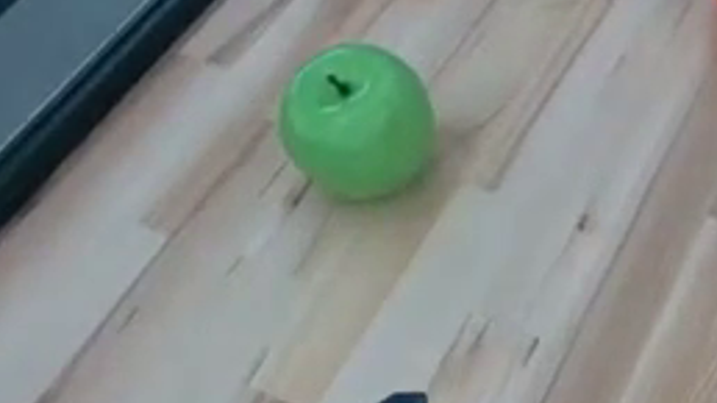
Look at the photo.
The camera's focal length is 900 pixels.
Prompt: At what distance from the camera does pixel (x=365, y=6) appear (centimetres)? Roughly is fine.
Response: The camera is 61 cm from pixel (x=365, y=6).

Prompt: Tell me how far into the scene pixel (x=301, y=304) sits, measured from the camera. Answer in centimetres. Roughly is fine.
Response: Depth: 48 cm.

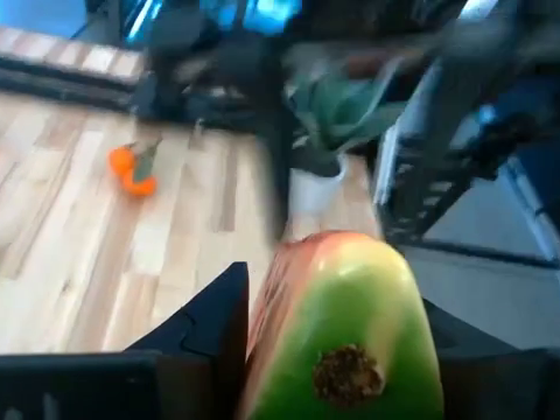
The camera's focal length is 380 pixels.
Prompt: At what distance from the camera does pixel (x=207, y=104) appear (centimetres)? Roughly is fine.
Response: The camera is 67 cm from pixel (x=207, y=104).

Prompt: Tell me how far into the scene pixel (x=7, y=256) sits, measured from the camera. Answer in centimetres. Roughly is fine.
Response: Depth: 42 cm.

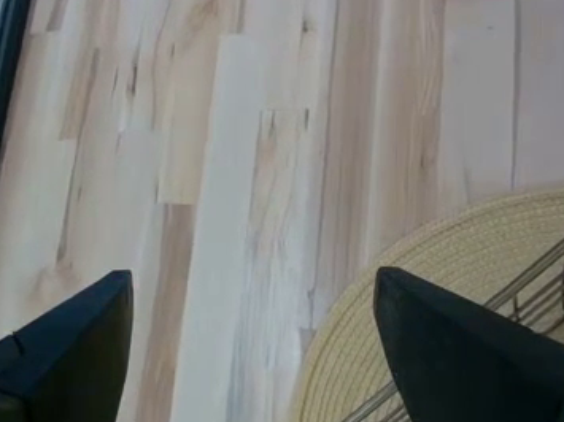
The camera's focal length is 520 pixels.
Prompt: At what distance from the camera does pixel (x=490, y=213) appear (centimetres)? Roughly is fine.
Response: The camera is 35 cm from pixel (x=490, y=213).

Prompt: Tell me how far into the scene pixel (x=259, y=148) sits, measured from the camera. Answer in centimetres. Roughly is fine.
Response: Depth: 41 cm.

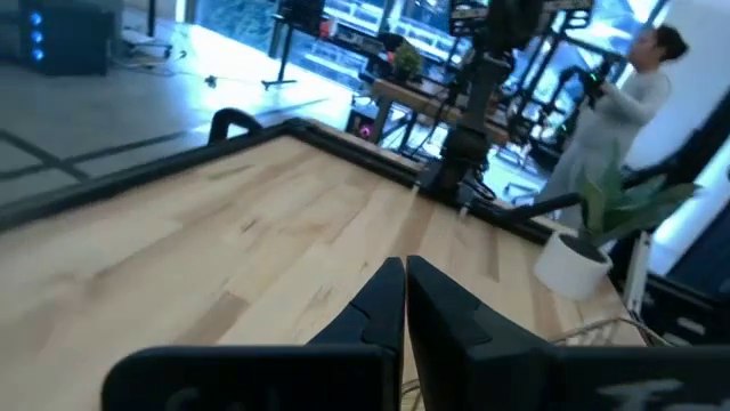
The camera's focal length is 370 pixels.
Prompt: At what distance from the camera does pixel (x=656, y=39) appear (centimetres)? Roughly is fine.
Response: The camera is 168 cm from pixel (x=656, y=39).

Prompt: Tell me how far into the scene pixel (x=111, y=327) sits, measured from the camera. Answer in centimetres. Roughly is fine.
Response: Depth: 30 cm.

